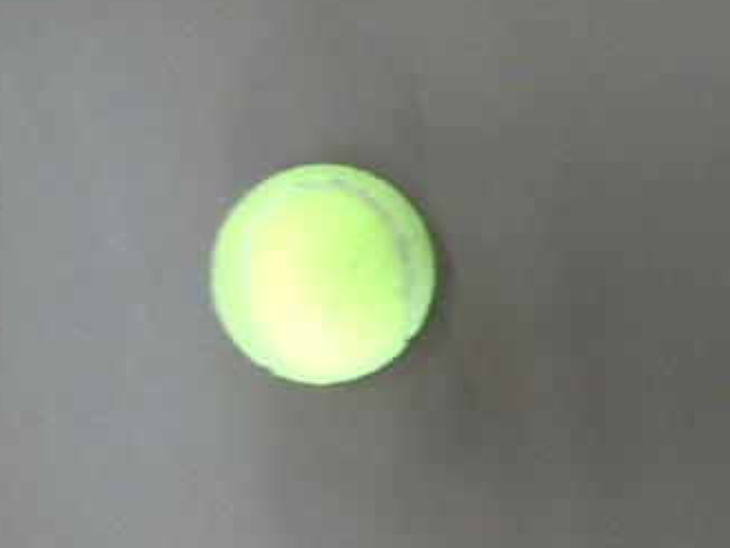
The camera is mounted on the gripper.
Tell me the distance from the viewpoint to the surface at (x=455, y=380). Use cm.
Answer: 28.5
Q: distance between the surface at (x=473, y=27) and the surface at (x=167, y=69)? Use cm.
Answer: 9.7
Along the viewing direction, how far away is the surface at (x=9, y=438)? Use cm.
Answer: 27.9
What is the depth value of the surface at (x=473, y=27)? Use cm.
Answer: 28.0
